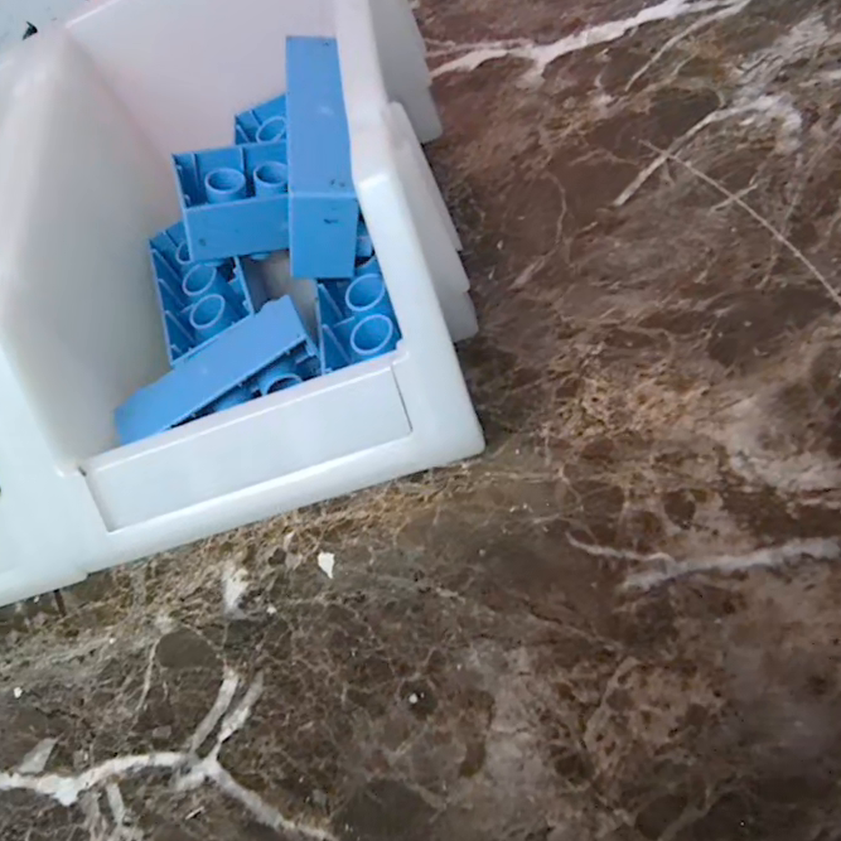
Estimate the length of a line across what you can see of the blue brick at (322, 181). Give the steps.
Actual size ≈ 7.2 cm
Endpoints: (319, 37), (324, 278)
Apparent size = √((324 − 319)² + (278 − 37)²) = 241 px
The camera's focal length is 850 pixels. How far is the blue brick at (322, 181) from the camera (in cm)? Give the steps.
Depth = focal length × actual size ÷ apparent size = 850 × 7.2 ÷ 241 = 25.4 cm
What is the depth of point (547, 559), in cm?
21.6
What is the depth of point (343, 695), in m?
0.22
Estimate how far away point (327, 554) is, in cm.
24.4
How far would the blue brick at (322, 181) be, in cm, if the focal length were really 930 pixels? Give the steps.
Depth = focal length × actual size ÷ apparent size = 930 × 7.2 ÷ 241 = 27.8 cm
